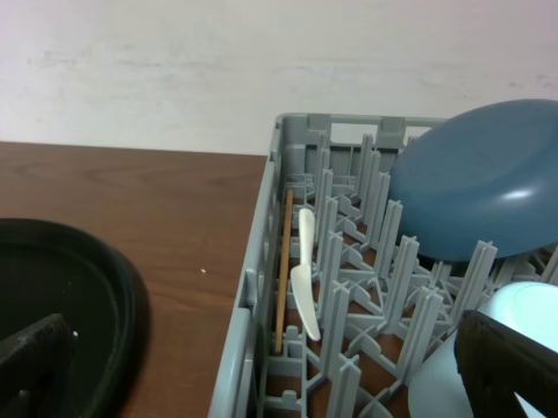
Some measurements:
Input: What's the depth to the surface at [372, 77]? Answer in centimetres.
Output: Looks like 54.1 cm.
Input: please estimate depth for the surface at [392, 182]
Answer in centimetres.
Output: 37.5 cm from the camera.
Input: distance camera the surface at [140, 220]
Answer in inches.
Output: Its depth is about 17.6 in.
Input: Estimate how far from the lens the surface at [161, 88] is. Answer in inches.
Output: Roughly 22.7 in from the viewpoint.
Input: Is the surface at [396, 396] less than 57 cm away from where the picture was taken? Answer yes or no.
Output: yes
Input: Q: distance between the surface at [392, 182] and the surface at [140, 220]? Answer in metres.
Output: It's about 0.290 m.
